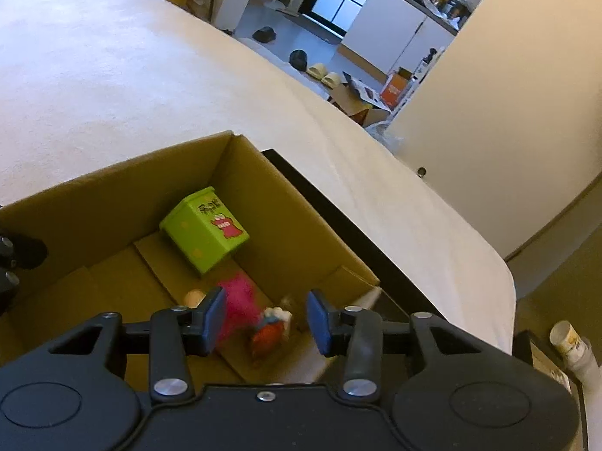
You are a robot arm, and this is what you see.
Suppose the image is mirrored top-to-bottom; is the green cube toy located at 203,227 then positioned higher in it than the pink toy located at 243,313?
no

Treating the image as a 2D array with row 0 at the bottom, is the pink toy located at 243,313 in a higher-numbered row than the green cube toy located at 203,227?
no

